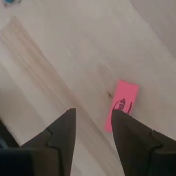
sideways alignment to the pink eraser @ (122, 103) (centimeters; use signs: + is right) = 2.8
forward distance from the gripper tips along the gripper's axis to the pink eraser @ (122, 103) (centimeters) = 3.4
